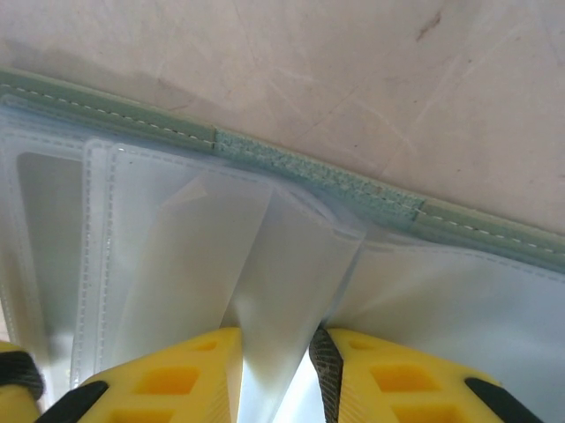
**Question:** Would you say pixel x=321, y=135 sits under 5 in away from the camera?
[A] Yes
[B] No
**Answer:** [A]

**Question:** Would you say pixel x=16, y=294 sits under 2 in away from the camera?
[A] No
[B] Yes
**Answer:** [A]

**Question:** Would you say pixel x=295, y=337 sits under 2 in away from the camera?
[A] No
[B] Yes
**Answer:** [A]

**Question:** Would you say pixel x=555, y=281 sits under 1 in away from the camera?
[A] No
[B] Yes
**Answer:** [A]

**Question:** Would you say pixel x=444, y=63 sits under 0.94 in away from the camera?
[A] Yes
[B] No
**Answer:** [B]

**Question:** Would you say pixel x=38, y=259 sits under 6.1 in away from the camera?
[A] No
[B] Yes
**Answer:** [B]

